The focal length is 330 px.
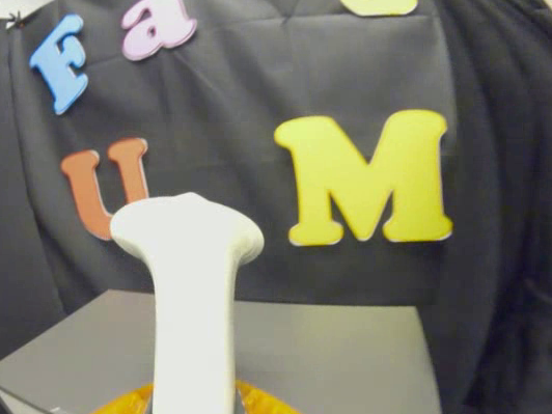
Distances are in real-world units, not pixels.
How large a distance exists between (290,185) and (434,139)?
155 millimetres

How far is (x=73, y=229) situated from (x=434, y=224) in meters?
0.467

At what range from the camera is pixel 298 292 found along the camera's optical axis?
365 millimetres

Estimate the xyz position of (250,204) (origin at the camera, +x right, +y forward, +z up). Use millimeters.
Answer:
(-26, 350, 3)

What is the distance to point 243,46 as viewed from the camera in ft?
1.012

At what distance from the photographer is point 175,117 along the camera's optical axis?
13.63 inches

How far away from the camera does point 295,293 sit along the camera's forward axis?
1.202 feet

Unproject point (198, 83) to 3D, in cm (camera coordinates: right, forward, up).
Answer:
(-7.4, 33.0, 15.4)

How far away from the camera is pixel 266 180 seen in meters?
0.339

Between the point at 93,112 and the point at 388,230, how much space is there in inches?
14.95

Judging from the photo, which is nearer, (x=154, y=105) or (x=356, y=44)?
(x=356, y=44)

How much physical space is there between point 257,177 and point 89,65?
27.9 cm

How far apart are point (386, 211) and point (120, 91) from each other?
1.091ft

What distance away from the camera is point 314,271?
13.95 inches

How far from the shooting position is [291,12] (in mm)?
281

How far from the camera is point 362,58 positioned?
0.275 m

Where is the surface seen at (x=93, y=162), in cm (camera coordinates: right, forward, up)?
(-23.0, 38.5, 7.4)

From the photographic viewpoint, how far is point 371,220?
1.065 ft

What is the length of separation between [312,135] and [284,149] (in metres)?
0.033
